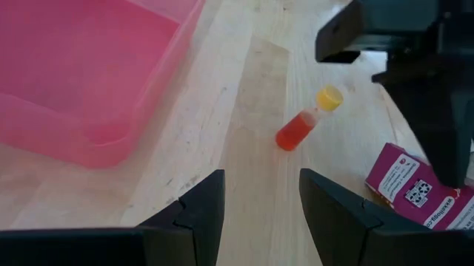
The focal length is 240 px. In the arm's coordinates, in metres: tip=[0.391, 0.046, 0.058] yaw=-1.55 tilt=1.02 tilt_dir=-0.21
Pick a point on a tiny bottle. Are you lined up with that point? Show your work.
Tiny bottle: pixel (292, 134)
Spot straight below the gripper: (221, 216)
Offset right in the picture ≈ 0.050 m
Offset up in the picture ≈ 0.066 m
Picture right, in the arm's axes = (cos(yaw), sin(yaw)) = (cos(-1.55), sin(-1.55)) = (0.021, -1.000)
Picture up, in the arm's axes = (-sin(yaw), cos(yaw)) = (1.000, 0.021)
Move = offset right × picture right + offset up × picture up = 0.050 × (0.021, -1.000) + 0.066 × (1.000, 0.021) = (0.067, -0.049) m
Target = tip + move = (0.391, 0.046) + (0.067, -0.049) = (0.458, -0.003) m
Length of the move = √(0.067² + (-0.049)²) = 0.083 m
Lined up (within 0.02 m)? 0.083 ≥ 0.02, so no
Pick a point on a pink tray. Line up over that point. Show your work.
Pink tray: pixel (92, 52)
Spot straight below the gripper: (221, 216)
Offset right in the picture ≈ -0.113 m
Offset up in the picture ≈ 0.112 m
Picture right, in the arm's axes = (cos(yaw), sin(yaw)) = (cos(-1.55), sin(-1.55)) = (0.021, -1.000)
Picture up, in the arm's axes = (-sin(yaw), cos(yaw)) = (1.000, 0.021)
Move = offset right × picture right + offset up × picture up = -0.113 × (0.021, -1.000) + 0.112 × (1.000, 0.021) = (0.110, 0.115) m
Target = tip + move = (0.391, 0.046) + (0.110, 0.115) = (0.501, 0.161) m
Length of the move = √(0.110² + 0.115²) = 0.159 m
Already lined up (within 0.02 m)? 0.159 ≥ 0.02, so no
